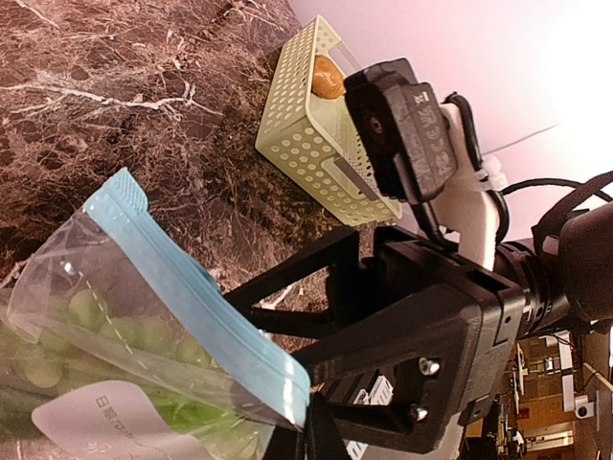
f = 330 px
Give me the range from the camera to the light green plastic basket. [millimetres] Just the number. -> 326
